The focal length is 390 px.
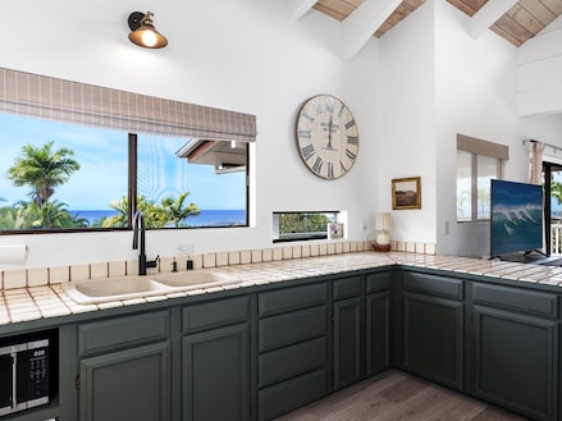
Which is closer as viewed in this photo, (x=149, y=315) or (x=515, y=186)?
(x=149, y=315)

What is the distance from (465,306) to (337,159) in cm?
162

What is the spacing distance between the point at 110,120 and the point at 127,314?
1182 millimetres

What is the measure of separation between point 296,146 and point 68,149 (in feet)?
5.52

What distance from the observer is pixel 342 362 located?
105 inches

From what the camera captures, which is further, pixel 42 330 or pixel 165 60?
pixel 165 60

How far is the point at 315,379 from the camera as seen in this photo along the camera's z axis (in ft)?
8.25

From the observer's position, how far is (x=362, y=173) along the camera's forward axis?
3.80 m

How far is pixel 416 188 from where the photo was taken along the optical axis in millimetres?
3583

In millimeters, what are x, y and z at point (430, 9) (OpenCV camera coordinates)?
(1317, -1762, 3500)

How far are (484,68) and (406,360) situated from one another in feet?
9.83

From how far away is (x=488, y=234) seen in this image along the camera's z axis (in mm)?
4161

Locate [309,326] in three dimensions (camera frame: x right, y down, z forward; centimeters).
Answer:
(18, 74, 247)

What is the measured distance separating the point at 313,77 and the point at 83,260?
92.1 inches

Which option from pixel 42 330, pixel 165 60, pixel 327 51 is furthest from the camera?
pixel 327 51

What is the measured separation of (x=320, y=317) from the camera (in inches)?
99.6

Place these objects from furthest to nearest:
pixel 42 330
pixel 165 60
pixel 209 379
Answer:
1. pixel 165 60
2. pixel 209 379
3. pixel 42 330

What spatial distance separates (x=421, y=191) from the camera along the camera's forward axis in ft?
11.7

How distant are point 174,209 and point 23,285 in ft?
3.26

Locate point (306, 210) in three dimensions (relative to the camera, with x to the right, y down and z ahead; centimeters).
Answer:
(22, 0, 335)

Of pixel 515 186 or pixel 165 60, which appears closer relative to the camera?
pixel 165 60

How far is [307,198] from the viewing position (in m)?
3.36

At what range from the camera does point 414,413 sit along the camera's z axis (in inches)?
96.1
